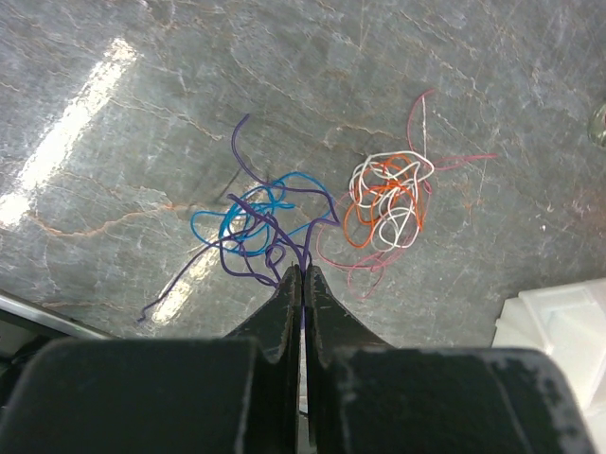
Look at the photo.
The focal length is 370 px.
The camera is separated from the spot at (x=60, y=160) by 25.4 cm.
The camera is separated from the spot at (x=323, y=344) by 7.5 cm.
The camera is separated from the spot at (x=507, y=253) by 45.1 cm.
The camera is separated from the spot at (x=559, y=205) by 45.2 cm.
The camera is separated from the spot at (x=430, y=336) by 45.4 cm.
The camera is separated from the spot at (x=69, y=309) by 29.2 cm.
